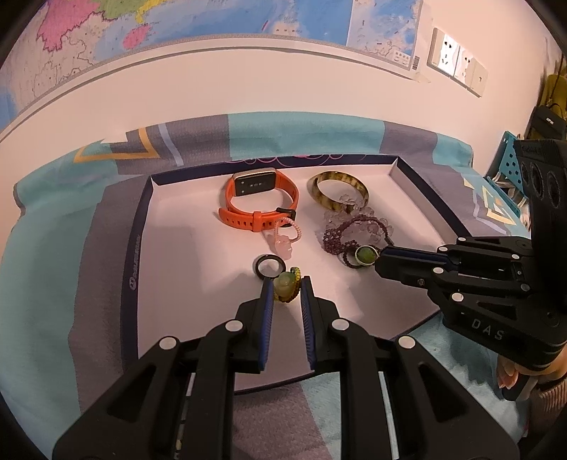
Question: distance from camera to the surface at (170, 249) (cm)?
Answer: It's about 15.6 cm away.

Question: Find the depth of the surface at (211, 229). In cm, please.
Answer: I'd estimate 17.5 cm.

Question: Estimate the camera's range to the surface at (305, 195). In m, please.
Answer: It's roughly 0.215 m from the lens.

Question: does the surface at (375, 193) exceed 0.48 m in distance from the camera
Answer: no

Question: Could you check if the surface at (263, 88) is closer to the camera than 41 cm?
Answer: yes

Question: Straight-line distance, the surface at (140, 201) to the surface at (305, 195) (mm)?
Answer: Roughly 154 mm in a straight line.

